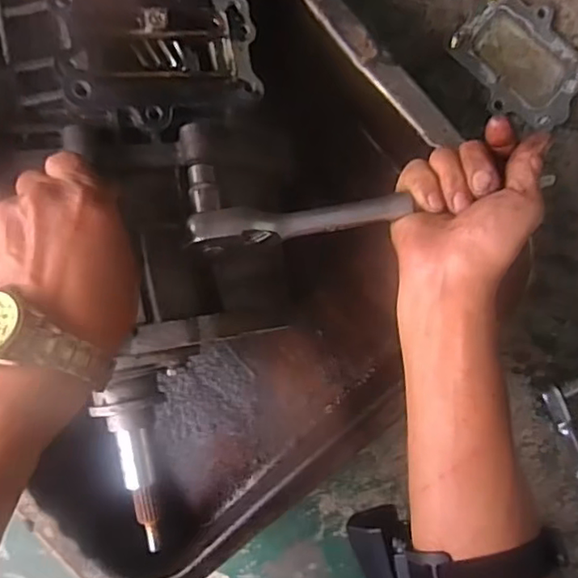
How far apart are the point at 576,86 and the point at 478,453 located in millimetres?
363

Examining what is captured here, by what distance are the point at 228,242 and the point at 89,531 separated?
0.330 m

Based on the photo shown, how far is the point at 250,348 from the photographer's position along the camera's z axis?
544 millimetres

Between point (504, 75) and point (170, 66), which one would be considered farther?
point (504, 75)

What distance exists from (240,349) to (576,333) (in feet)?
1.027

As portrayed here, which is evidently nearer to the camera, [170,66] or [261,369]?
[170,66]

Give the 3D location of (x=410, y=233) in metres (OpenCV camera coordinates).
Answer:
(0.077, -0.033, 0.361)

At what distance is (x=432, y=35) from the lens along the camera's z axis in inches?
20.95

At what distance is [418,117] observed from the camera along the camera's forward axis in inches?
17.08

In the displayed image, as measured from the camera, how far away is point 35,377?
0.288 meters

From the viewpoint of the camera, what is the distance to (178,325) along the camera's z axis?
373mm

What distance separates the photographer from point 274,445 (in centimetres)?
53.4

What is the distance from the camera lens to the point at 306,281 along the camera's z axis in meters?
0.533

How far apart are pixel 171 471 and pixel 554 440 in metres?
0.361

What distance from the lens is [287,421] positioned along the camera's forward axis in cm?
53.5

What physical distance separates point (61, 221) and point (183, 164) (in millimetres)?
107

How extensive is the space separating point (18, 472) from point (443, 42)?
1.556ft

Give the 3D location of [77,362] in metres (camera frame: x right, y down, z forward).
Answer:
(-0.104, 0.039, 0.299)

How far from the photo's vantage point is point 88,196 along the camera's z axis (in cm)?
31.2

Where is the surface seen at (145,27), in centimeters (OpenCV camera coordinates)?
(-8.9, -16.4, 40.0)
